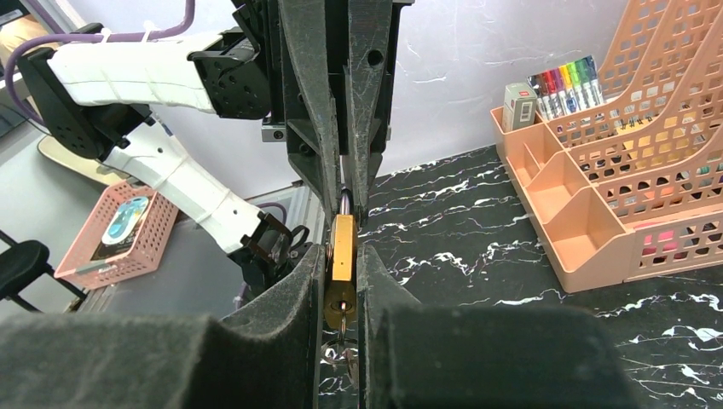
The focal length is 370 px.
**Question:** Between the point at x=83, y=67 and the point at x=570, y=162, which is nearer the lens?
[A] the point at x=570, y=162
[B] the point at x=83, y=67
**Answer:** B

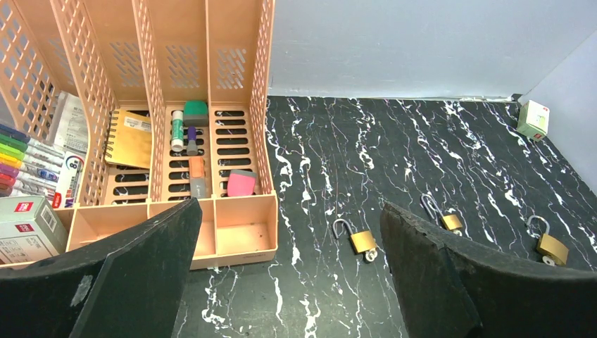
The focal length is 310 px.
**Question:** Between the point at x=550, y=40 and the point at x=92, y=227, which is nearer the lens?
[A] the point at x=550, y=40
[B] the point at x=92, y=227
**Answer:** B

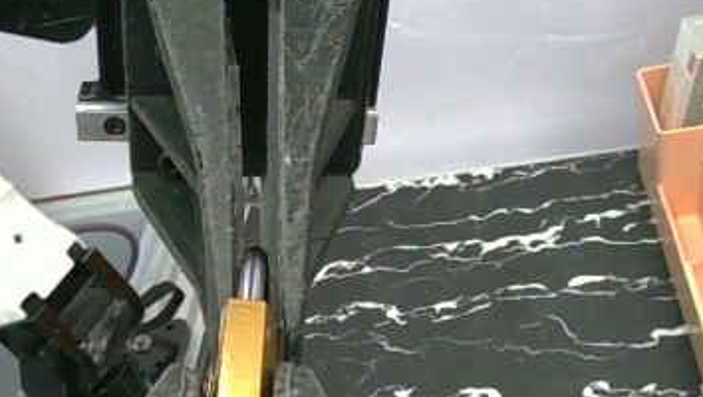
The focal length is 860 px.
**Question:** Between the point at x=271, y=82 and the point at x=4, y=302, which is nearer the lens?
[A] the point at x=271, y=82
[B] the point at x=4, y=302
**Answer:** A

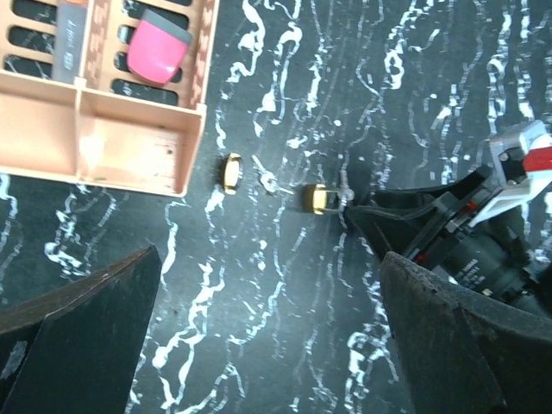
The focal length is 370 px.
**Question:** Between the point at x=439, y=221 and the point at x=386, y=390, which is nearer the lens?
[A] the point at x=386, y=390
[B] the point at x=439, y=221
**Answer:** B

